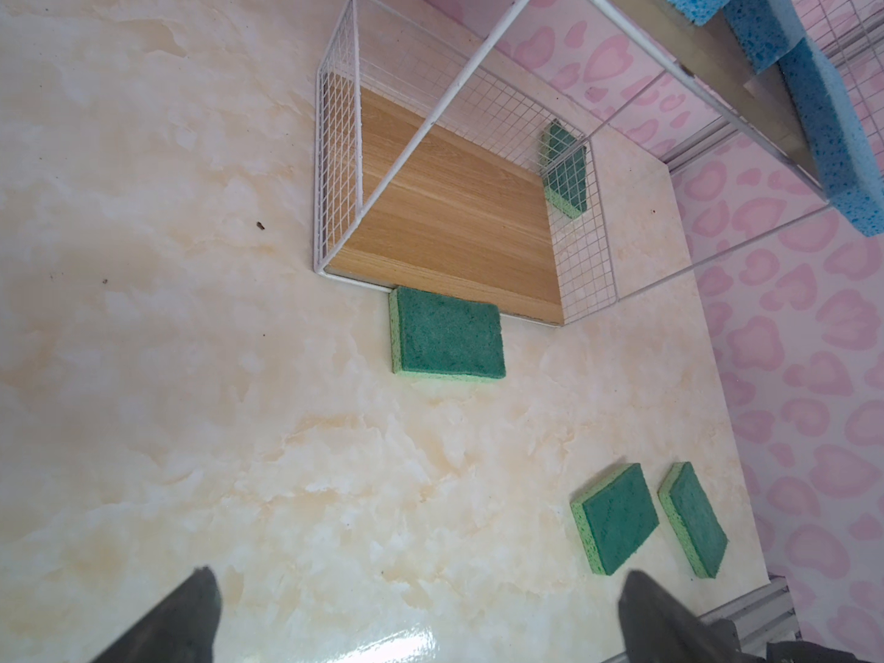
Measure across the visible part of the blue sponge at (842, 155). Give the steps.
Actual size ≈ 12.4 cm
Endpoints: (800, 42), (872, 235)
Size in pixels = √((872 - 800)² + (235 - 42)²) = 206 px
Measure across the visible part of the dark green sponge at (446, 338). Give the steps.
Actual size ≈ 7.3 cm
Endpoints: (443, 376), (451, 297)
Size in pixels = √((451 - 443)² + (376 - 297)²) = 79 px
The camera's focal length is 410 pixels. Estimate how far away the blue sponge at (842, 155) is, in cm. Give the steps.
Distance = focal length × actual size / size in pixels = 410 × 12.4 / 206 = 24.7 cm
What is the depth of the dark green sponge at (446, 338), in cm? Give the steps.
Distance = focal length × actual size / size in pixels = 410 × 7.3 / 79 = 37.9 cm
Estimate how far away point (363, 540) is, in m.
0.300
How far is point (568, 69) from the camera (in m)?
0.647
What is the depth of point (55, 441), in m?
0.221
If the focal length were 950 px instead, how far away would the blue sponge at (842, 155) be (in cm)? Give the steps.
Distance = focal length × actual size / size in pixels = 950 × 12.4 / 206 = 57.2 cm
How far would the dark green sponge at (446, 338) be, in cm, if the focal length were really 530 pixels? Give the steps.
Distance = focal length × actual size / size in pixels = 530 × 7.3 / 79 = 49.0 cm
